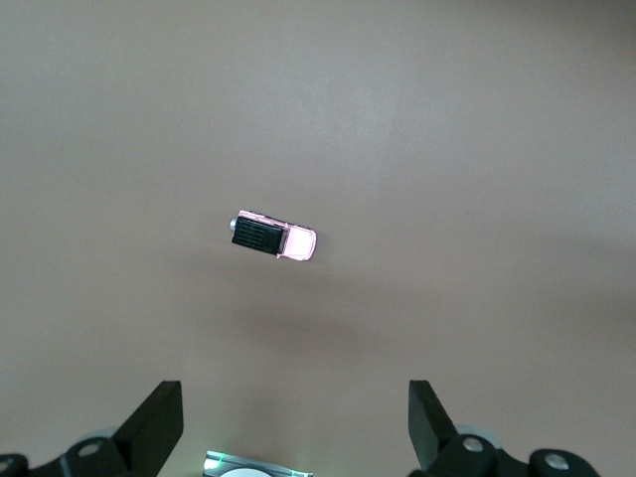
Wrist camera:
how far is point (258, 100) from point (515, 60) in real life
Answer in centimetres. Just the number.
38.4
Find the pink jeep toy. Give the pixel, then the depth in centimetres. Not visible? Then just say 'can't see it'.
(275, 237), 57.3 cm
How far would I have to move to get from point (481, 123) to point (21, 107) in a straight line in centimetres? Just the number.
71.0
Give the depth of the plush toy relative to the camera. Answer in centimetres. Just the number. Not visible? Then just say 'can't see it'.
can't see it
